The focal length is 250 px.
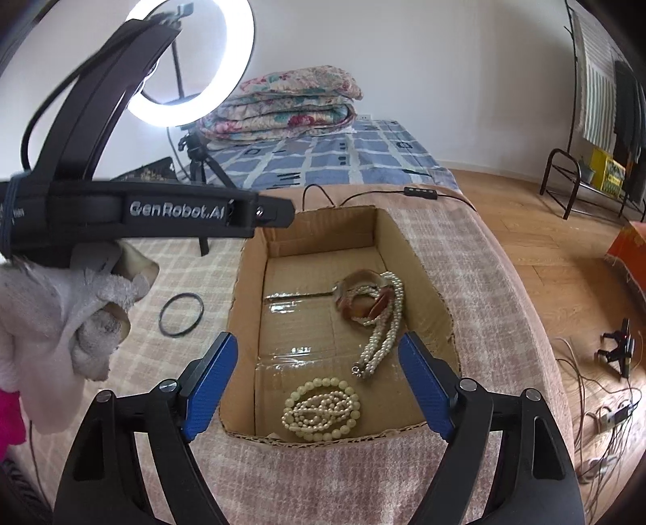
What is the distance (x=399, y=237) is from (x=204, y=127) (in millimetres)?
1079

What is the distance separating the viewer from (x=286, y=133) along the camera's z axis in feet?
3.188

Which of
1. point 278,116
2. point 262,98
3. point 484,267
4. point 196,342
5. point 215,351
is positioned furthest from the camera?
point 278,116

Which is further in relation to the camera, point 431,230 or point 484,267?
point 431,230

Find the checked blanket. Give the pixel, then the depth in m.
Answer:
(477,283), 0.264 m

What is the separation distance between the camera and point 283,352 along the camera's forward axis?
23.0 cm

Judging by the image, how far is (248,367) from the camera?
20.3 centimetres

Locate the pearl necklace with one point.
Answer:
(384, 323)

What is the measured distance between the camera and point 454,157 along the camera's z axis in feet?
4.440

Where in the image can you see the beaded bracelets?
(321, 408)

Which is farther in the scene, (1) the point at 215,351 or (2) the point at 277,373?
(2) the point at 277,373

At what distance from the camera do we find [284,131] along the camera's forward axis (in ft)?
3.166

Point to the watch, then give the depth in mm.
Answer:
(363, 299), 269 mm

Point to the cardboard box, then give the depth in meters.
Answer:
(412,259), 0.235 meters

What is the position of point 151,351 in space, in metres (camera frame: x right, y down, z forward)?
(-0.202, 0.100, 0.241)

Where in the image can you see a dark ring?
(181,314)

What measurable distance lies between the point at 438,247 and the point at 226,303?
0.297 meters

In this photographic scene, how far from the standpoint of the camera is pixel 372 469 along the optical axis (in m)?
0.144

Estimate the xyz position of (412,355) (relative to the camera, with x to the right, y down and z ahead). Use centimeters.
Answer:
(4.0, 3.6, 9.4)

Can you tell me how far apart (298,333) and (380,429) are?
0.125 metres

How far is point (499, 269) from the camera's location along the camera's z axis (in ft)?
0.873

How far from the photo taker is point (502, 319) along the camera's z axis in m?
0.217

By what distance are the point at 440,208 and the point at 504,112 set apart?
58.42 inches
